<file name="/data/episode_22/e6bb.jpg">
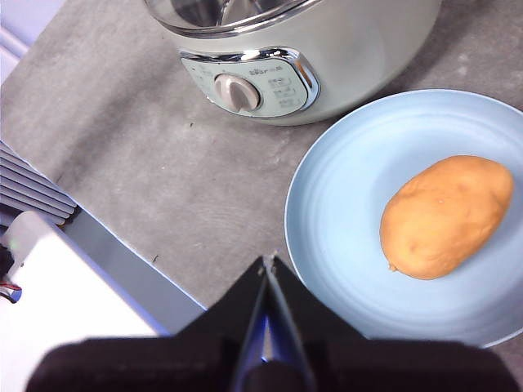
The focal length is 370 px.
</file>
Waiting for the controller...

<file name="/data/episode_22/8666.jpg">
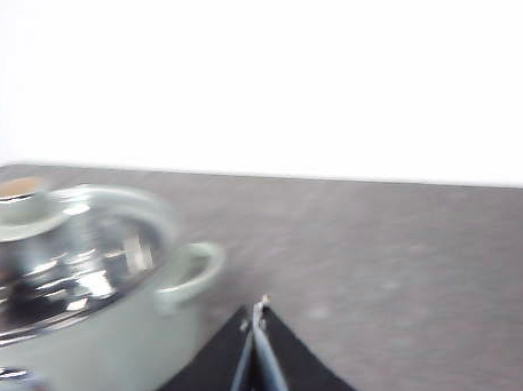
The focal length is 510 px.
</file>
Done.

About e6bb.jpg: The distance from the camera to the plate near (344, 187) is 13 inches.
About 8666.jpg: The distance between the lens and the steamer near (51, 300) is 16 inches.
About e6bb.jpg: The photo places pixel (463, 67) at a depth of 13 inches.
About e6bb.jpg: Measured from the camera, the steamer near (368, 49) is 11 inches away.
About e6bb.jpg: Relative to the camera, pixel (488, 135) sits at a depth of 11 inches.
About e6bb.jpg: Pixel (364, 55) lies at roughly 11 inches from the camera.
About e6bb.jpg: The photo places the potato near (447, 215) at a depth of 9 inches.
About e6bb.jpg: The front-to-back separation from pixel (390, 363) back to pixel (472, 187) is 7 inches.
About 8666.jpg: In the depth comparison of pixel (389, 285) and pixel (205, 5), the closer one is pixel (389, 285).
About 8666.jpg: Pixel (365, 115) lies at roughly 30 inches from the camera.
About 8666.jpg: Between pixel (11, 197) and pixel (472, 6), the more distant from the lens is pixel (472, 6).
